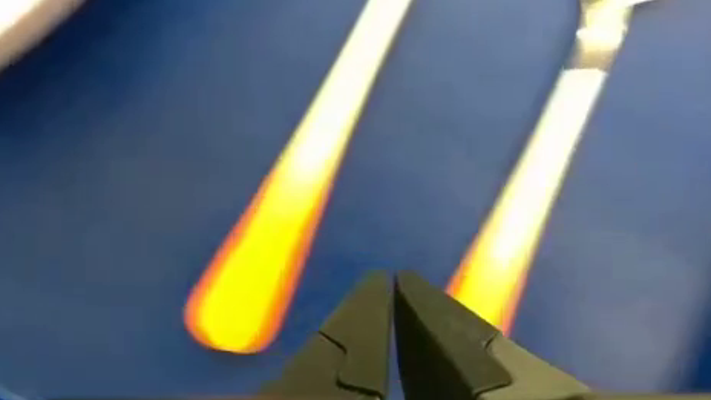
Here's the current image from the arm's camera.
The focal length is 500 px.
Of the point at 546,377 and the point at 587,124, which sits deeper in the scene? the point at 587,124
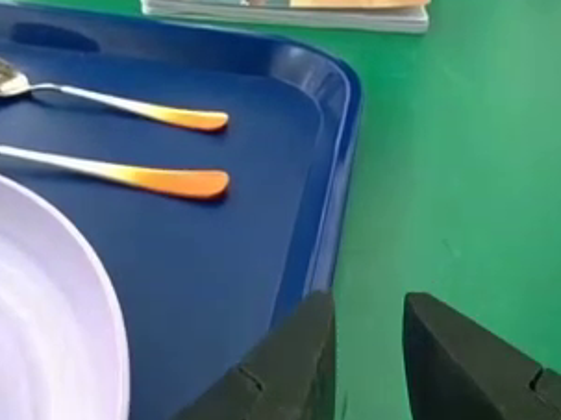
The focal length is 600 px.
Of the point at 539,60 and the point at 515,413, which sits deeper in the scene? the point at 539,60
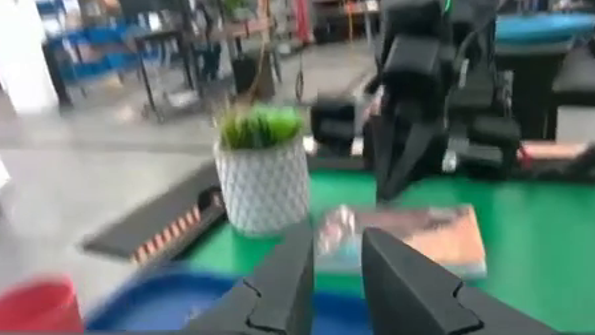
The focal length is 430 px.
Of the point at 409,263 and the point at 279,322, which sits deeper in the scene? the point at 409,263
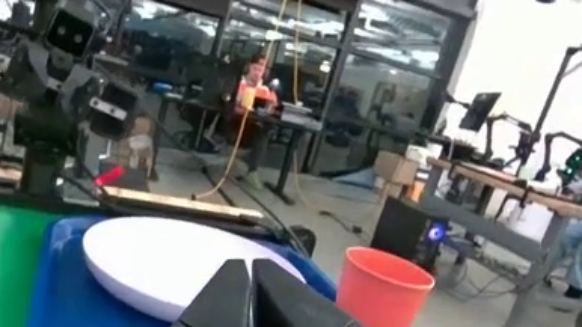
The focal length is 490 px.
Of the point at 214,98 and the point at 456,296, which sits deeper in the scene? the point at 214,98
